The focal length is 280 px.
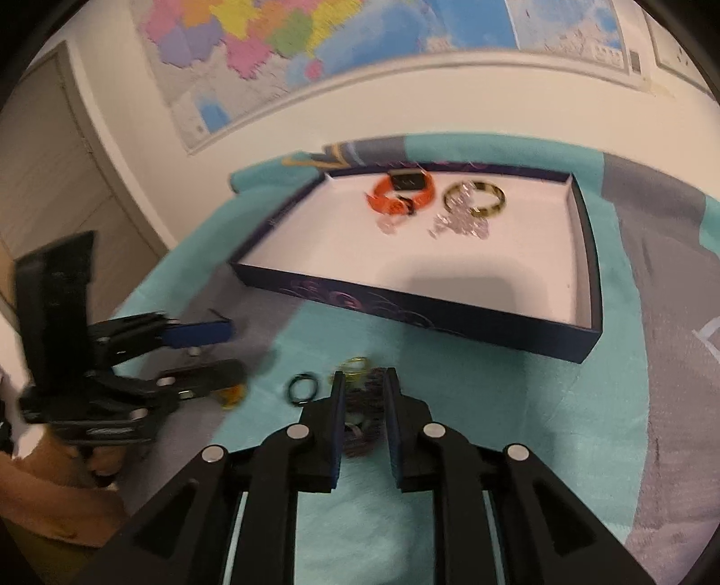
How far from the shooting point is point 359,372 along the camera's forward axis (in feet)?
0.53

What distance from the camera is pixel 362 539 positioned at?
98 mm

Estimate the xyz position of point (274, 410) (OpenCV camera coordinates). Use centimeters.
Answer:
(-5.5, 6.3, 16.1)

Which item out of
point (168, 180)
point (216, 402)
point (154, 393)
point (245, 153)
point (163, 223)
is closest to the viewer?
point (154, 393)

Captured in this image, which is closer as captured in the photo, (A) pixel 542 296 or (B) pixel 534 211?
(A) pixel 542 296

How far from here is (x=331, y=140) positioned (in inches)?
14.84

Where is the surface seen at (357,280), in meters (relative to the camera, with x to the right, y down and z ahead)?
(-0.004, -0.024, 0.213)

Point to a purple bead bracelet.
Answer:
(360,432)

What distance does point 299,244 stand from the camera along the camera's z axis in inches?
10.88

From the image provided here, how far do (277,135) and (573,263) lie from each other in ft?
1.62

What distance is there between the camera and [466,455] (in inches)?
2.55

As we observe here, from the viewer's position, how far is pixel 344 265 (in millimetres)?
230

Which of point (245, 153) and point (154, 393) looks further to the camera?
point (245, 153)

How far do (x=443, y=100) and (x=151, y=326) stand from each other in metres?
0.38

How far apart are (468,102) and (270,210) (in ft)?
1.02

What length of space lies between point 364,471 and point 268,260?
0.22m

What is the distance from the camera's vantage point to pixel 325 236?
0.887 feet

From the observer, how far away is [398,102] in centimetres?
28.2
